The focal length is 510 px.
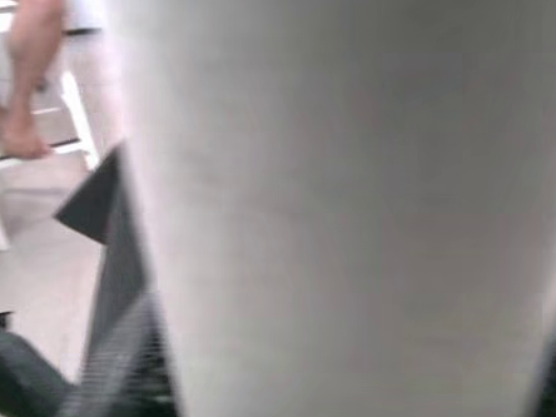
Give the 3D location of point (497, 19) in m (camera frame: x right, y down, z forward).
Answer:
(0.020, -0.017, 0.044)

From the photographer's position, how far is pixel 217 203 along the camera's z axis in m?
0.058

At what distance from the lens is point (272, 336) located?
0.204 ft

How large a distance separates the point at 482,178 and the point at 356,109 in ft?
0.048

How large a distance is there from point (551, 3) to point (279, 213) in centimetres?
3.3

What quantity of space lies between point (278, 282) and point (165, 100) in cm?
2.4

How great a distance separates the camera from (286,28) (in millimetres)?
48

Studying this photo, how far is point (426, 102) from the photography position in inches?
1.86

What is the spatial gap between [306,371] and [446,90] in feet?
0.122

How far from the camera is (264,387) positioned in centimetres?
6.6

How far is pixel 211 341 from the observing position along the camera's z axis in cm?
6.7

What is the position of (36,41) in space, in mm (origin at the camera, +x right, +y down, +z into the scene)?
(-500, -346, 1058)

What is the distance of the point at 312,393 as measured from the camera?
64 millimetres

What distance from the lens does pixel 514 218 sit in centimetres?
5.2
